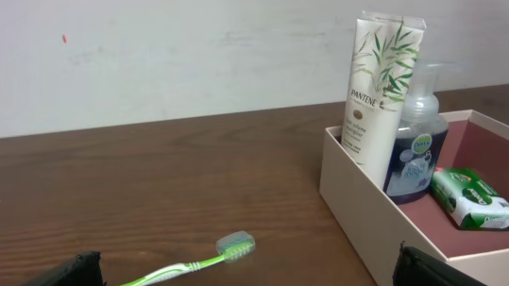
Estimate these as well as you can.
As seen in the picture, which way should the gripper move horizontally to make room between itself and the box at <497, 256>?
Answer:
left
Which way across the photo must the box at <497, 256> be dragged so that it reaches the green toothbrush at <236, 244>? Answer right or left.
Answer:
left
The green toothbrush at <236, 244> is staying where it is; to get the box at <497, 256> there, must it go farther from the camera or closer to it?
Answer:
farther
